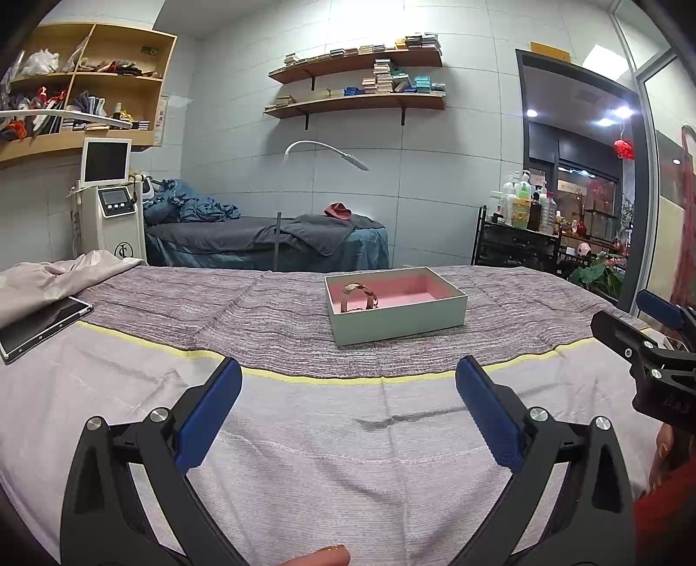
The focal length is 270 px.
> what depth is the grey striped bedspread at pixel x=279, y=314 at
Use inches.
16.6 inches
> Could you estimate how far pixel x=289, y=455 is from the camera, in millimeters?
167 millimeters
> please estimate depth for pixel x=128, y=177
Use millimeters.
1117 millimeters
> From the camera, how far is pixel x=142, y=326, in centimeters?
31.5 centimeters
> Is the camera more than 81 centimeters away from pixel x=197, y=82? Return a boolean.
True
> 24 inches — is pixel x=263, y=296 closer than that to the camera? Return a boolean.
True
